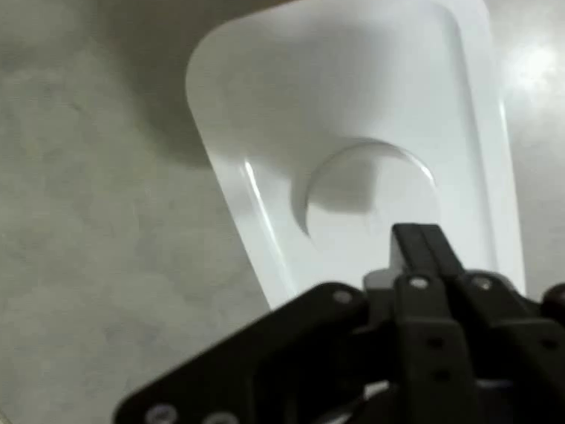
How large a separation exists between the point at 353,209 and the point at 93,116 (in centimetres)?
24.3

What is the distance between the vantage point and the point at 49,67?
1.181 feet

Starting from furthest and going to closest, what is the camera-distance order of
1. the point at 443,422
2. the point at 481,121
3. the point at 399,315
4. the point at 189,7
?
the point at 189,7
the point at 481,121
the point at 399,315
the point at 443,422

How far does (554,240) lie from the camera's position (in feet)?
1.293

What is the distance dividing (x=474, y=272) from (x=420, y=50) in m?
0.078

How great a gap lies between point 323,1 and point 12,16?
25.5cm

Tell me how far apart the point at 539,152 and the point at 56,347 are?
414 millimetres

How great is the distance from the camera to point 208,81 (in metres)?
0.184

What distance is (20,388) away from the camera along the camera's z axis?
1.661 ft

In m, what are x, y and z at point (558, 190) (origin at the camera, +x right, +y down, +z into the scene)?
(0.197, -0.015, 0.374)

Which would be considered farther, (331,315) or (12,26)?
(12,26)

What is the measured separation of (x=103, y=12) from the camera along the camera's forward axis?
1.115ft

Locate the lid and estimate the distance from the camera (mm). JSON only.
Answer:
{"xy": [330, 93], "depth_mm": 181}

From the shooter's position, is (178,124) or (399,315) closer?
(399,315)

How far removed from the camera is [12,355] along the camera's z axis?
48.6cm

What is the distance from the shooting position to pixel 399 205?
0.194 m

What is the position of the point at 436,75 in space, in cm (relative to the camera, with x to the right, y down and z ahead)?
(5.1, -4.5, 17.4)

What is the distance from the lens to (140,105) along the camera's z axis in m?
0.369
